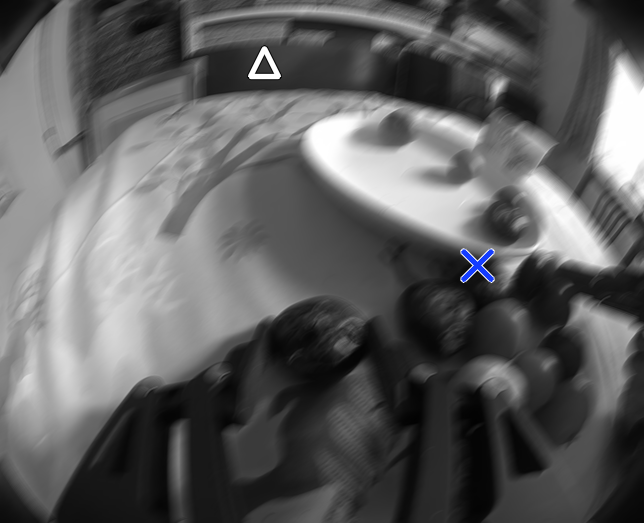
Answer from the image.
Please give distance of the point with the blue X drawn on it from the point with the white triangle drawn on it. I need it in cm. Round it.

Somewhere around 110 cm.

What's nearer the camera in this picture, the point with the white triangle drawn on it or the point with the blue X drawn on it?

The nearer one is the point with the blue X drawn on it.

